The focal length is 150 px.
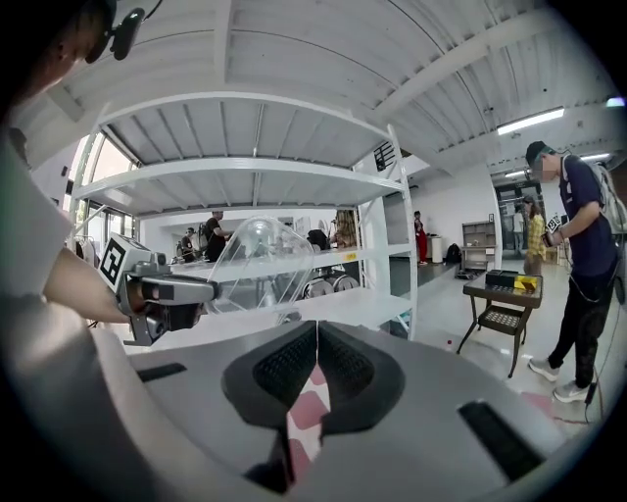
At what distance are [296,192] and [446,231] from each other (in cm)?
448.2

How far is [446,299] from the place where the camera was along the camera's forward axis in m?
1.907

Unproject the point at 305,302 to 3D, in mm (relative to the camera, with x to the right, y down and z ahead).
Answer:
(-82, 436, 1183)

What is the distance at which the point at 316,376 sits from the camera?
29.8 centimetres

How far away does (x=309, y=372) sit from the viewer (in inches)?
3.43

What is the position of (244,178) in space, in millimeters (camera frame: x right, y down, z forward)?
(-352, -353, 658)

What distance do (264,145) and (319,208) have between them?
68.8cm

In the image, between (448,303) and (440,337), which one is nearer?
(440,337)

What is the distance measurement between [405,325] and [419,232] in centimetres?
347.0

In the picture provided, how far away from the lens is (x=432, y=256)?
3539mm

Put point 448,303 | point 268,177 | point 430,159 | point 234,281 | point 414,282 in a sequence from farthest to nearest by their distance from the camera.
point 430,159
point 448,303
point 414,282
point 268,177
point 234,281

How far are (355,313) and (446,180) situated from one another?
4617mm

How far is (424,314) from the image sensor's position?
1.686m

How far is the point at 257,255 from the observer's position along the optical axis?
0.697ft

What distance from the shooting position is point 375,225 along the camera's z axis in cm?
137.1

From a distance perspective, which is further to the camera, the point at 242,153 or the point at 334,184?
the point at 242,153

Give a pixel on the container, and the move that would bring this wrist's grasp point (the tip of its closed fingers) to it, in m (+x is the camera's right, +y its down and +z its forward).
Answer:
(260, 256), offset (-0.075, -0.043, 0.108)

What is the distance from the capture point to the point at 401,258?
15.710ft
